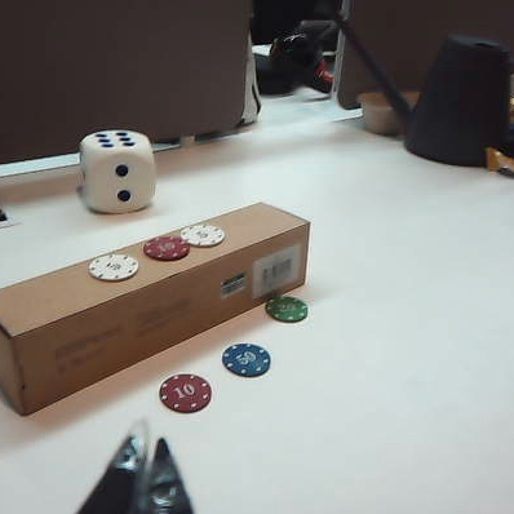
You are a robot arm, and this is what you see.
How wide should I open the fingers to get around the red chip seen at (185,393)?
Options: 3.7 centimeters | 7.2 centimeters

3.7 centimeters

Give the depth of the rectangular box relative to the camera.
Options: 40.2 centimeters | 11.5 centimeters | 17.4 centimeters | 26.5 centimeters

40.2 centimeters

